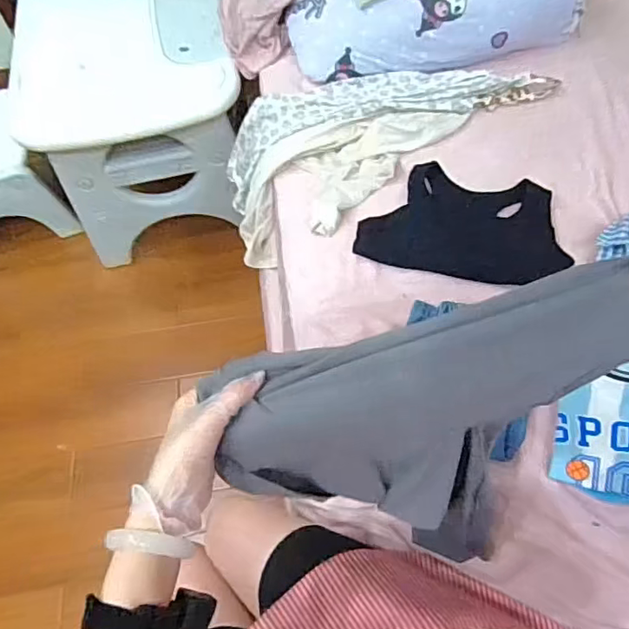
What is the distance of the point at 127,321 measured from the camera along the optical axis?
1.506 metres

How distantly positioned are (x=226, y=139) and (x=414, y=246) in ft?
1.946

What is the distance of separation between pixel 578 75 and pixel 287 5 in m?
0.582

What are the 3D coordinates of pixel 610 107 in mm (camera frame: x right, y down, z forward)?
(559, -385, 1032)

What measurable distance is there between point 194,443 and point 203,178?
1.018 metres

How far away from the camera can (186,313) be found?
1.459 metres

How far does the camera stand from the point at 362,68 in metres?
1.099

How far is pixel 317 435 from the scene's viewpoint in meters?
0.501

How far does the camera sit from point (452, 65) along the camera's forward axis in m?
1.078

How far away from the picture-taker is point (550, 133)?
39.55 inches

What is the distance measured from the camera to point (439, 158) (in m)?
0.973

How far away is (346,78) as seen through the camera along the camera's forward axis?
43.63 inches

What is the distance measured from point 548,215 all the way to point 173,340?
0.963 metres

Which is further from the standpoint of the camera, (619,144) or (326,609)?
(619,144)

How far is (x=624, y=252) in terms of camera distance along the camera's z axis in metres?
0.804

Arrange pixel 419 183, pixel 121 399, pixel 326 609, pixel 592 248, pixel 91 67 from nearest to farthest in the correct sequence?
1. pixel 326 609
2. pixel 592 248
3. pixel 419 183
4. pixel 91 67
5. pixel 121 399

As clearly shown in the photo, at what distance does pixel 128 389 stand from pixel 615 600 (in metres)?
1.172

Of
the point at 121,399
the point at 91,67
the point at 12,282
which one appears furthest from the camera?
the point at 12,282

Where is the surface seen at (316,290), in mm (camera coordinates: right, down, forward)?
(6, -34, 869)

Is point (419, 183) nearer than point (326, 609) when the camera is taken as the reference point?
No

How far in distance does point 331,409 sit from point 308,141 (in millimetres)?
659

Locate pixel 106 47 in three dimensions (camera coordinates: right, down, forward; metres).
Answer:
(-0.452, -0.581, 1.283)

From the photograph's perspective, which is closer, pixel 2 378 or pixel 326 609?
pixel 326 609
